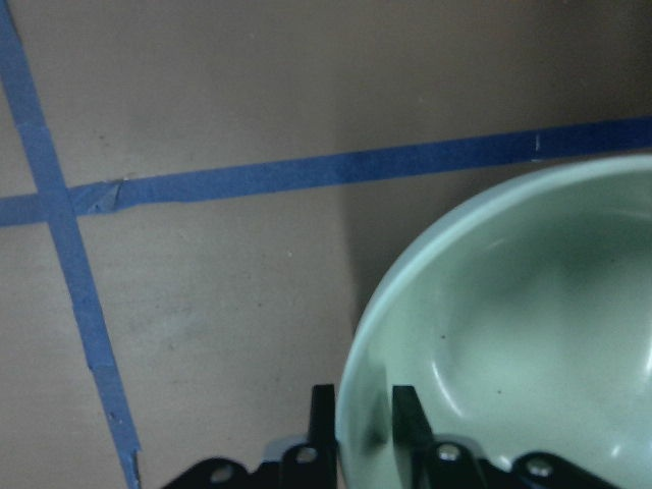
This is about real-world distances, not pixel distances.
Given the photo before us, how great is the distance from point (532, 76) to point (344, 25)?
60 mm

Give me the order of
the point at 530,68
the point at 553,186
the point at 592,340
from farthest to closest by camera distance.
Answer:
the point at 592,340
the point at 530,68
the point at 553,186

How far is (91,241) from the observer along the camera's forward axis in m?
0.16

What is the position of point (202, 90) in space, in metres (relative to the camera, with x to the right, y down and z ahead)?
(-0.039, -0.048, 0.148)

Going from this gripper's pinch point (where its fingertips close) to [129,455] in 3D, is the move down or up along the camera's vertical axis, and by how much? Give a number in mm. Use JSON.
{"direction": "down", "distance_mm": 29}

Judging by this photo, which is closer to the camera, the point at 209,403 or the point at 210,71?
the point at 210,71

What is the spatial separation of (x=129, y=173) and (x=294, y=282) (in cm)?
6.6

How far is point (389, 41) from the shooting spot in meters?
0.14

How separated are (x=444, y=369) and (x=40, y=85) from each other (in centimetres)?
16.6

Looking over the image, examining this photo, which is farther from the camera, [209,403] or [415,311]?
[209,403]

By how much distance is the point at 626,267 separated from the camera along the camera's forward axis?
15.9cm

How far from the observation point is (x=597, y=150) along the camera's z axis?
15.3 cm

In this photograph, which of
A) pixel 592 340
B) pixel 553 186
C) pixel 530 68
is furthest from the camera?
pixel 592 340

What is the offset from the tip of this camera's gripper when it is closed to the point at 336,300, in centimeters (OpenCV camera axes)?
(-0.9, -3.8, 1.0)

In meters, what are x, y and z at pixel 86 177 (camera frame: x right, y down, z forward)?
(-0.080, -0.022, 0.157)

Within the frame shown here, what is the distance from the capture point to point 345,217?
0.527 feet

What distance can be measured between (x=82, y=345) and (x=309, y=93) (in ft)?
0.41

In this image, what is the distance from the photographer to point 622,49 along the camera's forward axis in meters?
0.14

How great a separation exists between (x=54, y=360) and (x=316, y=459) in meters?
0.12

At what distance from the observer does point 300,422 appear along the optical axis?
0.19 m

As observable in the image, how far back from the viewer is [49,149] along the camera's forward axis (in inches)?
6.07

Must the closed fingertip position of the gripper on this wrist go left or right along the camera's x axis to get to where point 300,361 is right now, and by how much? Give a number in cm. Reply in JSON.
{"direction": "left", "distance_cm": 2.2}

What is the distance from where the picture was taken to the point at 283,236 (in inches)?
6.42

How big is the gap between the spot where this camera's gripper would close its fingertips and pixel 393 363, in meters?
0.02

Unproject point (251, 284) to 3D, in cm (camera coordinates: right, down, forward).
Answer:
(-2.7, 1.4, 16.9)

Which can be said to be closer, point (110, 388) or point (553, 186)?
point (553, 186)
